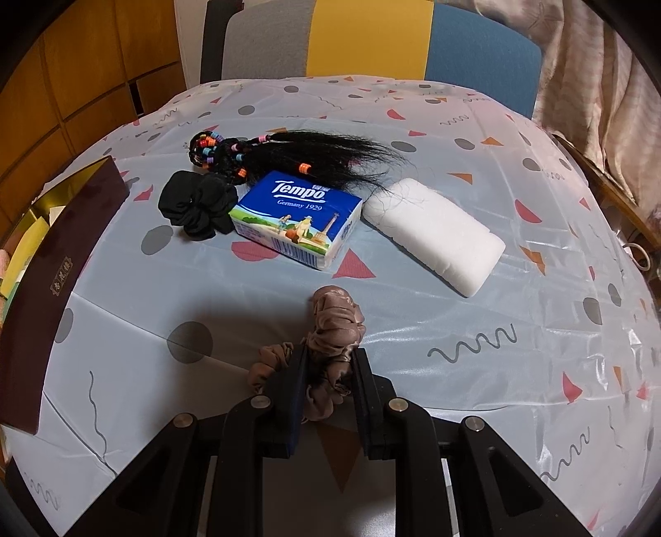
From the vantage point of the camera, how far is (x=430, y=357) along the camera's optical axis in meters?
0.127

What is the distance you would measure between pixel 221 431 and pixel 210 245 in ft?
0.438

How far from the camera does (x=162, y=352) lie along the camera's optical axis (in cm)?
12.0

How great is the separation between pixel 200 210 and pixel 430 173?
0.212m

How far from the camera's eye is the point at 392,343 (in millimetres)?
132

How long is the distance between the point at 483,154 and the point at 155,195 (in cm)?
39.1

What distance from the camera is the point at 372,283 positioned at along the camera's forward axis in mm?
153

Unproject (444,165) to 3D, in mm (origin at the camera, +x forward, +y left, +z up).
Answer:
(236, -128, 137)

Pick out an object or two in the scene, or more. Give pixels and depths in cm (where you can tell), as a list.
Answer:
- chair (372, 37)
- Tempo tissue pack (298, 218): 14.6 cm
- brown scrunchie (335, 318): 11.4 cm
- black scrunchie (194, 207): 13.8 cm

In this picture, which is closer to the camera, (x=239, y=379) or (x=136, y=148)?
(x=239, y=379)

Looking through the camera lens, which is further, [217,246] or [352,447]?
[217,246]

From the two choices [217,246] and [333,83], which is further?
[333,83]

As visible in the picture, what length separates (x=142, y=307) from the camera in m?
0.134

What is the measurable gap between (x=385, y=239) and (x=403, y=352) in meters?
0.082

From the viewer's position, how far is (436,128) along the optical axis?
0.293m

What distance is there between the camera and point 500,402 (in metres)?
0.110

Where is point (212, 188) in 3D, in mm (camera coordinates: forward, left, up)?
(142, 74, 64)

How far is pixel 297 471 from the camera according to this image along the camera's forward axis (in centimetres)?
9.4
